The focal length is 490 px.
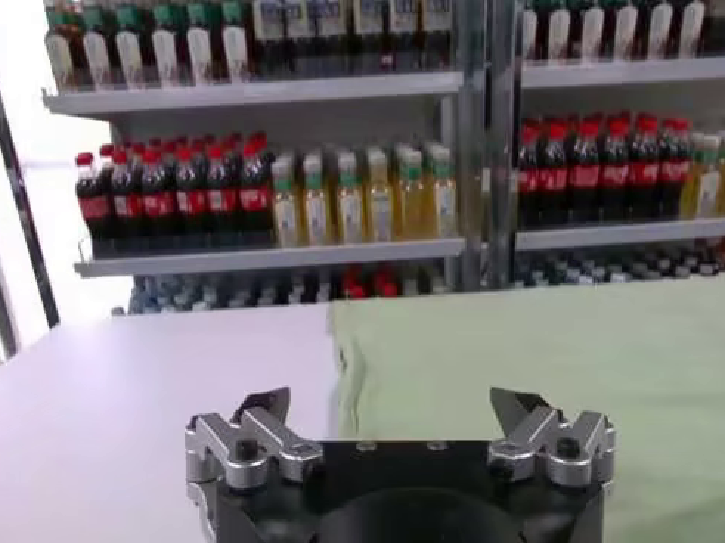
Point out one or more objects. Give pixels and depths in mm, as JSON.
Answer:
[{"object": "shirt", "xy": [583, 384], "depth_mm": 411}]

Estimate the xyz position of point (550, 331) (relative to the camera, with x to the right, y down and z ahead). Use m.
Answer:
(0.195, 0.062, 0.505)

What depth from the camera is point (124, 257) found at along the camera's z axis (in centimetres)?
110.1

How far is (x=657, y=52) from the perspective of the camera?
1072 mm

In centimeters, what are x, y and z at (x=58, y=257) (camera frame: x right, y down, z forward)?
(-109.1, -5.0, 173.5)

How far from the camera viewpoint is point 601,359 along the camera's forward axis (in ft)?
1.468

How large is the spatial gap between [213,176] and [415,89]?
0.476 metres

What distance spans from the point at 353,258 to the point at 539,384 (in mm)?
732

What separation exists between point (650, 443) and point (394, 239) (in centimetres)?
82.7

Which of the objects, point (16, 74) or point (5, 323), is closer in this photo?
point (16, 74)

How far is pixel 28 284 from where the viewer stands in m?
1.795

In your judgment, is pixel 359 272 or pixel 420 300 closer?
pixel 420 300

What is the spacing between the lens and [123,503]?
308mm

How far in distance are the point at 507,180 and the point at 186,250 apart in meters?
0.716

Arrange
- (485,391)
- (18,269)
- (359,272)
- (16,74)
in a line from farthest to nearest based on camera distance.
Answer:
(18,269), (16,74), (359,272), (485,391)

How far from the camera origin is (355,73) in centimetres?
105.3

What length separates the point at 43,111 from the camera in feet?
5.173

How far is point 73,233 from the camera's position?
5.580 ft
